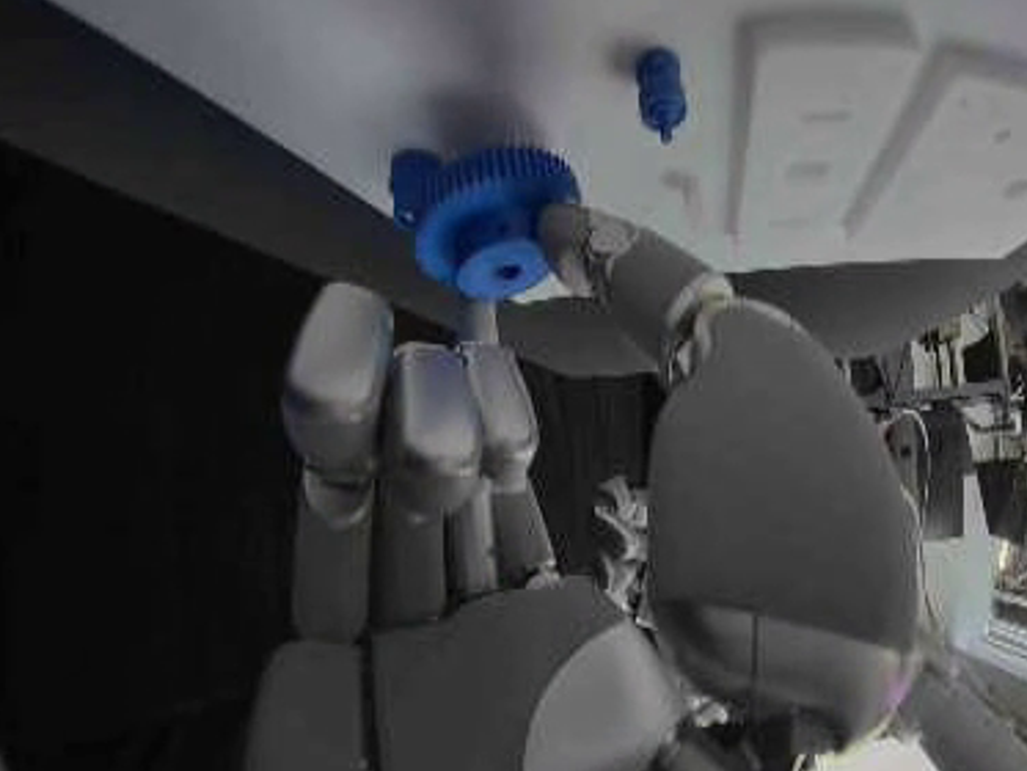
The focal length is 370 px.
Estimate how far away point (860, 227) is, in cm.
14.3
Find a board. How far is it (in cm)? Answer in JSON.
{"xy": [830, 83], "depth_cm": 8.0}
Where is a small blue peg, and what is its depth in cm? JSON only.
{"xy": [659, 89], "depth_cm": 8.8}
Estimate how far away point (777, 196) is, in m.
0.138
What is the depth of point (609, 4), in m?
0.076
